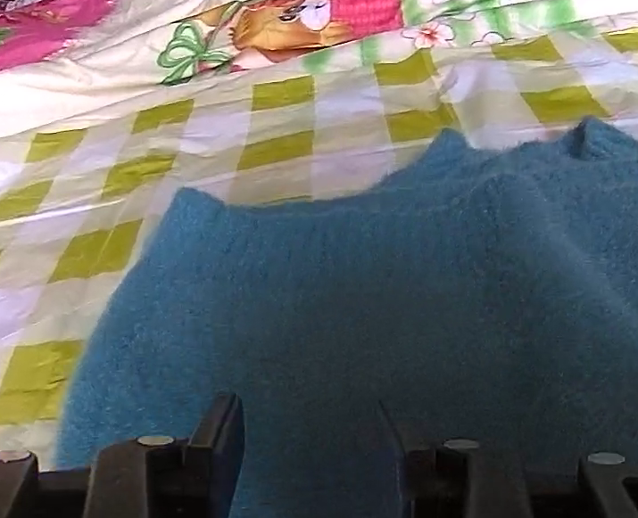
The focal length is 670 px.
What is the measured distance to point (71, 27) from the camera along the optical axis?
1.04m

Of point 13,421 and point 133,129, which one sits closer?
point 13,421

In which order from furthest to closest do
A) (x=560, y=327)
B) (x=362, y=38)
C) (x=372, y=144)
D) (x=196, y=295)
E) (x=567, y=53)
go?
(x=362, y=38) > (x=567, y=53) > (x=372, y=144) > (x=196, y=295) > (x=560, y=327)

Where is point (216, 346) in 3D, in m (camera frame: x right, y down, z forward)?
(-0.037, 0.031, 0.236)

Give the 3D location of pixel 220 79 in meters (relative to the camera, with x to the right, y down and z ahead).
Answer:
(-0.094, -0.172, 0.621)

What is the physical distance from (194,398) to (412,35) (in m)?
0.48

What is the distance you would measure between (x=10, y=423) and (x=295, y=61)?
1.435 ft

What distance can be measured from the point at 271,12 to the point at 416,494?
0.67 meters

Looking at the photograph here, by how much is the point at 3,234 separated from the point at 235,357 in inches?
11.89

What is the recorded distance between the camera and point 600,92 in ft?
1.52

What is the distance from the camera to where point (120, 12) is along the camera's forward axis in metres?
1.06

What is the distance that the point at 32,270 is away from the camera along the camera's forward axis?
0.40m

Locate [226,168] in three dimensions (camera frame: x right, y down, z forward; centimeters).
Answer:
(-6.5, -6.3, 46.6)

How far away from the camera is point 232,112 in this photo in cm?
55.2

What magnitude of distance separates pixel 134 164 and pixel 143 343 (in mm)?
291

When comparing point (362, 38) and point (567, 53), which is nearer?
point (567, 53)

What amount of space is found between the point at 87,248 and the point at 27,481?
0.34m

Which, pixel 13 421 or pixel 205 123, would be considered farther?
pixel 205 123

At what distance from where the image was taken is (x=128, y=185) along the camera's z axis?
468 mm

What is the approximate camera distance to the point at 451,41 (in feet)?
1.95

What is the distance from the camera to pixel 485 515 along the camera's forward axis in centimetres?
7.8

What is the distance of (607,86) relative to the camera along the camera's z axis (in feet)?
1.54

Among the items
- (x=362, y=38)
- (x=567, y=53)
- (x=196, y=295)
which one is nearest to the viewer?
(x=196, y=295)
